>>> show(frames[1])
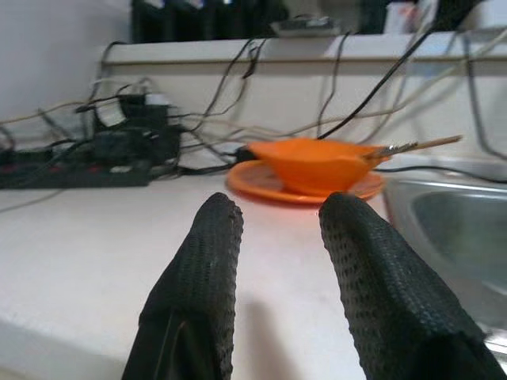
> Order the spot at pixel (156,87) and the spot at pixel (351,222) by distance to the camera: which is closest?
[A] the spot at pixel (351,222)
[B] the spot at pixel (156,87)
[A] the spot at pixel (351,222)
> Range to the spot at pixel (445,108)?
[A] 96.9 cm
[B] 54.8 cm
[B] 54.8 cm
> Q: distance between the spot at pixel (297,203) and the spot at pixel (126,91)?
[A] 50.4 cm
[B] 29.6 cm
[A] 50.4 cm
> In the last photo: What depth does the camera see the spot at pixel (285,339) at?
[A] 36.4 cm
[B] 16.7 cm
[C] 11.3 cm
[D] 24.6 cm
[B] 16.7 cm
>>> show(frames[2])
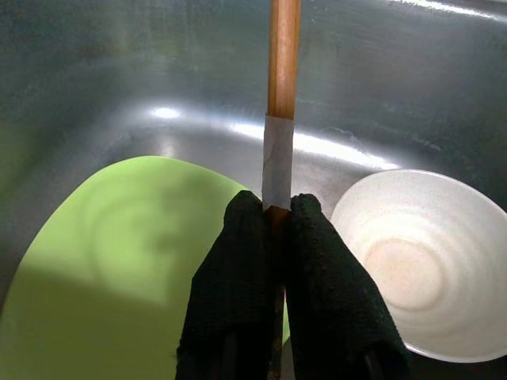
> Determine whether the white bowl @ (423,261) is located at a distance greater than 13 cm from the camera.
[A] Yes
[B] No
[A] Yes
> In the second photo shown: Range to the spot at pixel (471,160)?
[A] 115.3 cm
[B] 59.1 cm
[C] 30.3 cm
[C] 30.3 cm
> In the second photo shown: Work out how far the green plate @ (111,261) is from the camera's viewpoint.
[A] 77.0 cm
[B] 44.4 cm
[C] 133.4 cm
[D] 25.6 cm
[D] 25.6 cm
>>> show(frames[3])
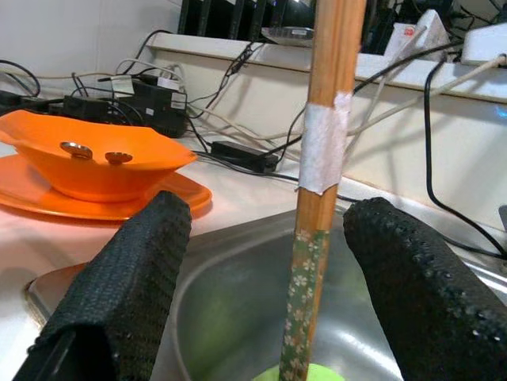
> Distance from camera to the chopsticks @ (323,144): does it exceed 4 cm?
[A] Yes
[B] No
[A] Yes
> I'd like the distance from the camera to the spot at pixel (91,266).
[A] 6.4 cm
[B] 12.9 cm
[A] 6.4 cm
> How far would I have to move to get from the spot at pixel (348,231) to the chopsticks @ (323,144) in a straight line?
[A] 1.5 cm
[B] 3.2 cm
[B] 3.2 cm
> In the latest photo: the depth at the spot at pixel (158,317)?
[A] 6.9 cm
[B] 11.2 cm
[A] 6.9 cm
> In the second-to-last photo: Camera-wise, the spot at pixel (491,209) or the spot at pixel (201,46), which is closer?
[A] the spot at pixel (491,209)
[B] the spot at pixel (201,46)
[A] the spot at pixel (491,209)
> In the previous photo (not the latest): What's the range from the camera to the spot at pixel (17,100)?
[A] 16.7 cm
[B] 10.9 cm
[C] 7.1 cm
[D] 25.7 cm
[D] 25.7 cm
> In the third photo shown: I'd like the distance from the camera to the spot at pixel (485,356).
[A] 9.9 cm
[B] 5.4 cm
[B] 5.4 cm
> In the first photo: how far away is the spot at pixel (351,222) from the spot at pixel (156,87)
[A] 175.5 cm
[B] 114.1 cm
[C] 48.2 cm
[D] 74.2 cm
[D] 74.2 cm
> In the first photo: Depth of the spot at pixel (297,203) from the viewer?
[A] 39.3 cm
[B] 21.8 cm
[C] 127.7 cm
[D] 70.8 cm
[A] 39.3 cm
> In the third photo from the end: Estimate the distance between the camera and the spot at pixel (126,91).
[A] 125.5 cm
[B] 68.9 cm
[B] 68.9 cm
